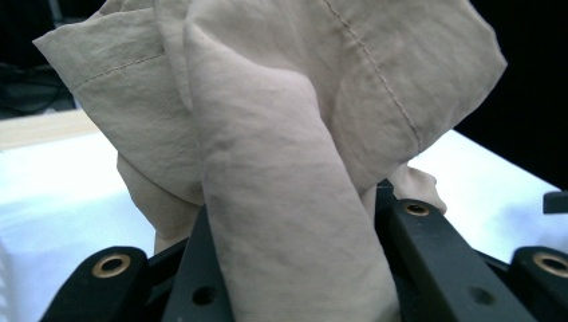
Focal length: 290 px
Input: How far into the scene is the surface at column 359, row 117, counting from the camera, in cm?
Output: The surface at column 359, row 117 lies at roughly 8.3 cm from the camera.
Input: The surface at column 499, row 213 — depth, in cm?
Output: In this image, the depth of the surface at column 499, row 213 is roughly 36.0 cm.
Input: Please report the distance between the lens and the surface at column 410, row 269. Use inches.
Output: The depth of the surface at column 410, row 269 is 2.5 in.
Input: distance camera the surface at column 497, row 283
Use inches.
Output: Seen from the camera, the surface at column 497, row 283 lies at a depth of 2.1 in.
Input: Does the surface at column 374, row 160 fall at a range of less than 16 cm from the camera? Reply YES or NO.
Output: YES
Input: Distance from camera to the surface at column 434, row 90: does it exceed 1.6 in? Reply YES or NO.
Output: YES
